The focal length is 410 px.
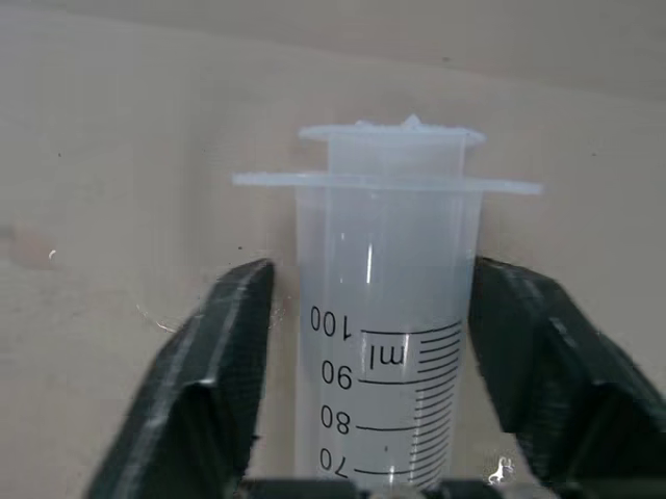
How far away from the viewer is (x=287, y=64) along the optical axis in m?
0.105

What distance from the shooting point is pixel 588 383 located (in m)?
0.060

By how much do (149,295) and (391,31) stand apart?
95 mm

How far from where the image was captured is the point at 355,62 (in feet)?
0.347

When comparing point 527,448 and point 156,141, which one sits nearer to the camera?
point 527,448

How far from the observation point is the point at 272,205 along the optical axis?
108mm

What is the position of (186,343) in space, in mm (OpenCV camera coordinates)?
(-24, 16, 68)

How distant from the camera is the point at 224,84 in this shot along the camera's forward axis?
10.6 cm

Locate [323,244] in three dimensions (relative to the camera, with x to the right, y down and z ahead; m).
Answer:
(-0.001, -0.001, 0.088)

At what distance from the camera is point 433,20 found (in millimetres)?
105

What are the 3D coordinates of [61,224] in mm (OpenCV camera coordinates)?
(-71, -7, 109)

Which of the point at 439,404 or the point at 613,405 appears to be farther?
the point at 439,404

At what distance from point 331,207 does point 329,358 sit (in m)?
0.033

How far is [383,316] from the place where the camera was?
0.085 meters

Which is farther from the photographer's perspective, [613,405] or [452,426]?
[452,426]

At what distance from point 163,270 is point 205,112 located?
0.142 ft

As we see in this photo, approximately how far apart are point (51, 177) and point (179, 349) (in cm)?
7.3

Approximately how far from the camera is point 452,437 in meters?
0.101

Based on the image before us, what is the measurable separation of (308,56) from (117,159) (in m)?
0.057

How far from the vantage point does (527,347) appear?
0.236 feet
